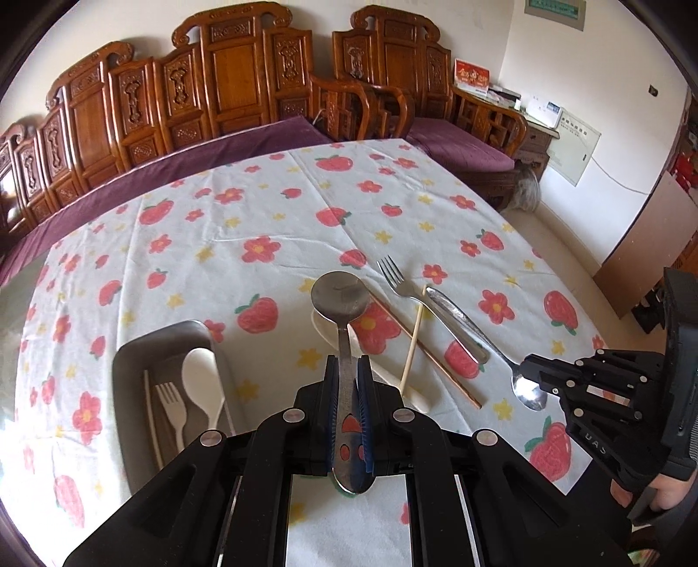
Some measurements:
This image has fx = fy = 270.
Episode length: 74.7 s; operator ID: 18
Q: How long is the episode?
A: 74.7 s
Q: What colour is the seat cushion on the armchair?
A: The seat cushion is purple.
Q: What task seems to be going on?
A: Utensils seem to be getting sorted from the table into a tray.
Q: Which one is closer up, the spot at column 281, row 248 or the pale stick near column 150, row 415? Answer in JSON.
A: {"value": "pale stick near column 150, row 415"}
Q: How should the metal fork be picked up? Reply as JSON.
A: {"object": "metal fork", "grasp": "by the handle", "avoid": "pressing on the tines", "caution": "lift slowly, as other utensils lie close by"}
